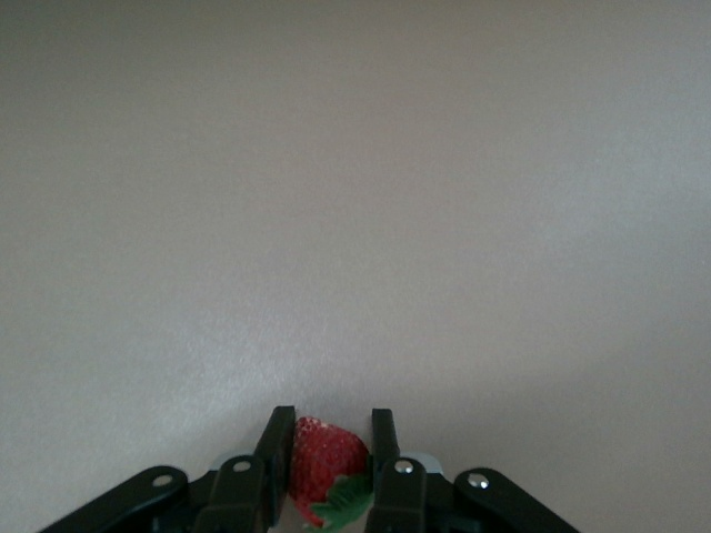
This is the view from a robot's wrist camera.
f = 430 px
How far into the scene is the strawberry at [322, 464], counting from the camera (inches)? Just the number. 5.3
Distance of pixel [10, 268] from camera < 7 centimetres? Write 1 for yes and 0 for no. 0
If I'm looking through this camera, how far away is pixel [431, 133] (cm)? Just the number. 21.3
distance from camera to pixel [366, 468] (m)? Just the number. 0.139
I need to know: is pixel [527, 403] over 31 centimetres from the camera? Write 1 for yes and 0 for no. 0
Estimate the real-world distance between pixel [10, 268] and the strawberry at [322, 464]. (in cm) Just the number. 14.2
